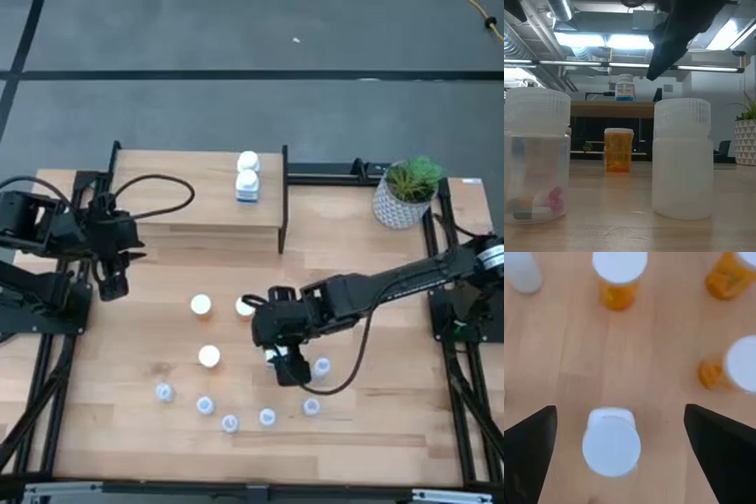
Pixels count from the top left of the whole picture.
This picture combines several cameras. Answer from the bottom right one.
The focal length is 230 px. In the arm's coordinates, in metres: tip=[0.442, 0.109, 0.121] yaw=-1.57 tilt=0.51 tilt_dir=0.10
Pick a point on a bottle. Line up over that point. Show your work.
Bottle: at (610, 442)
Spot straight below the gripper: (622, 415)
Error right in the image ≈ -0.008 m
Error up in the image ≈ -0.018 m
Image right, in the arm's axes = (cos(yaw), sin(yaw)) = (cos(-1.57), sin(-1.57)) = (0.001, -1.000)
Image up, in the arm's axes = (-sin(yaw), cos(yaw)) = (1.000, 0.001)
Move = error right · image right + error up · image up = -0.008 · (0.001, -1.000) + (-0.018) · (1.000, 0.001) = (-0.018, 0.008) m
New position = tip + move = (0.442, 0.109) + (-0.018, 0.008) = (0.424, 0.117) m
Distance to move = √((-0.018)² + 0.008²) = 0.01970 m
Lined up before moving (within 0.02 m)? 0.01970 < 0.02, so yes
